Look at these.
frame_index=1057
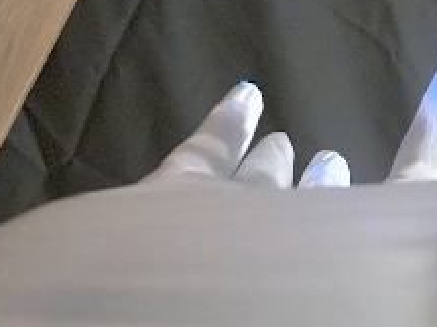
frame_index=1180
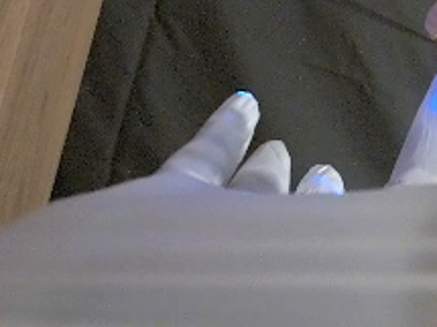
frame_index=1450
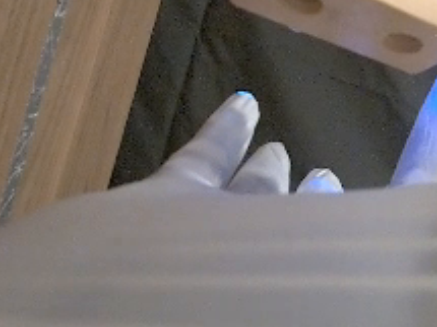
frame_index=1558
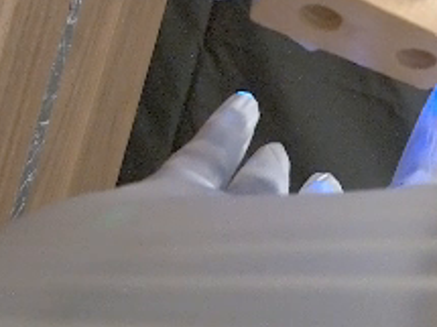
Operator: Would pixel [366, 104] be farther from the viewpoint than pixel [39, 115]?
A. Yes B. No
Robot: A
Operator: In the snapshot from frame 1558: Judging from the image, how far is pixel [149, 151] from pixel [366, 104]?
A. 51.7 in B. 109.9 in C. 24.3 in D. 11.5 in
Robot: D
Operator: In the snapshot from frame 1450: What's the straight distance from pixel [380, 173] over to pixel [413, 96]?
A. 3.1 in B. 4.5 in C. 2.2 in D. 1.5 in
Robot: B
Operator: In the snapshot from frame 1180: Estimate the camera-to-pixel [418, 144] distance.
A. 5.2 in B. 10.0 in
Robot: A
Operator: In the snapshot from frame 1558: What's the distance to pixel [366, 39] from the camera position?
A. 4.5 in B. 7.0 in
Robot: A
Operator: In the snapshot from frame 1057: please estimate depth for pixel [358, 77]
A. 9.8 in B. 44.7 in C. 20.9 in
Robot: C
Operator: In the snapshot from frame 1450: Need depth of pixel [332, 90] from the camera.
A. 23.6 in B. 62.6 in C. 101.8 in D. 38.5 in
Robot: A
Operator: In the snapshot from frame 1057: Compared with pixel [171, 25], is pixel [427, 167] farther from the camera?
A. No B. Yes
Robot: A
